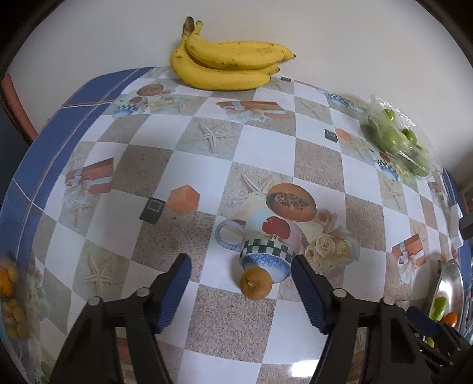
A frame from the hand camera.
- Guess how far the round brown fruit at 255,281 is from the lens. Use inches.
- Depth: 4.8 in.
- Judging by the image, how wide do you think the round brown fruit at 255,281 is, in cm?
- Around 2.4 cm across.
